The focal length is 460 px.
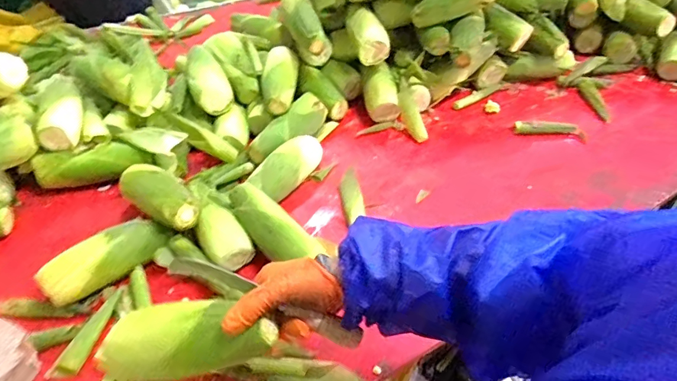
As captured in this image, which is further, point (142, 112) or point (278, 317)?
point (142, 112)

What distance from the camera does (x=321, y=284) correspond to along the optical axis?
17.48 inches

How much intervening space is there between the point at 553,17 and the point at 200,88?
0.83 meters

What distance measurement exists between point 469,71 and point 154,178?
2.261 feet

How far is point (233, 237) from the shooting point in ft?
2.34

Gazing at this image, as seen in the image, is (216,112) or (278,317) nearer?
(278,317)

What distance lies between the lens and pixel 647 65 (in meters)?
1.11

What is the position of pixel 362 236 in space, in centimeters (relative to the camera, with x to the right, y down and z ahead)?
(2.3, 4.4, 44.4)

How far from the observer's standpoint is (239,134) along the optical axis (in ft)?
3.02

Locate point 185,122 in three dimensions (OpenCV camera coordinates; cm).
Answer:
(-27.3, -12.1, 83.6)

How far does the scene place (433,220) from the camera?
0.83m

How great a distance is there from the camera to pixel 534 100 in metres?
1.09

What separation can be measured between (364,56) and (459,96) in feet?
0.80

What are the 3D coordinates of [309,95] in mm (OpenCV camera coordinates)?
(-59, -193, 945)

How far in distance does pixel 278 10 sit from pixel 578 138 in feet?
2.31

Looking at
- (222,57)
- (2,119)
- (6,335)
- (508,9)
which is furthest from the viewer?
(508,9)

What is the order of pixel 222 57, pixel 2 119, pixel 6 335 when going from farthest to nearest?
pixel 222 57 > pixel 2 119 > pixel 6 335

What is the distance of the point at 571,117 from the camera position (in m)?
1.01

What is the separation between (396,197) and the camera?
850 millimetres

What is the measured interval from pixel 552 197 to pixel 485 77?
0.39 meters

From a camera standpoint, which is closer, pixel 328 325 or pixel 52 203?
pixel 328 325

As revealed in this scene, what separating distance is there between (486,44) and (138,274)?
0.84m

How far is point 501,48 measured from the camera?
1.07 meters
